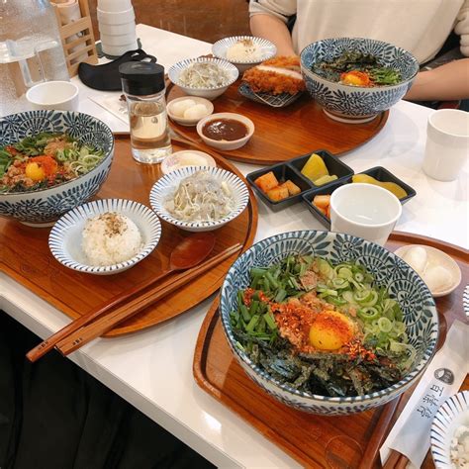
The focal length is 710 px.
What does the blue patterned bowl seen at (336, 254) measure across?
About 17.3 cm, judging by the image.
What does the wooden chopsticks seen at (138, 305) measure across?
About 1.3 cm, judging by the image.
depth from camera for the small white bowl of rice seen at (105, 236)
I'd say 74.8 cm.
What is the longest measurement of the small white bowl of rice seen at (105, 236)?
I'd put the small white bowl of rice seen at (105, 236) at 12.2 cm.
